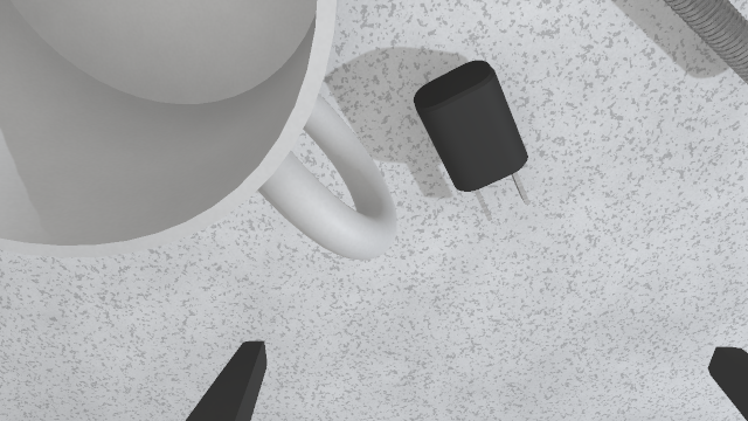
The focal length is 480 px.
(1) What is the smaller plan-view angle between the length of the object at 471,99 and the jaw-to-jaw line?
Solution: 63 deg.
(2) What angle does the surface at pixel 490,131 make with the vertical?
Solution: 89 deg.
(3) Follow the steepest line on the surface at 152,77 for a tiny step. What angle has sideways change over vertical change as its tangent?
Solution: 90 deg.
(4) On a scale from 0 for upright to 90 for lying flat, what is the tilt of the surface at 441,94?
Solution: 0 deg.
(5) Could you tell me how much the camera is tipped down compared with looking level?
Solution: 58 deg.
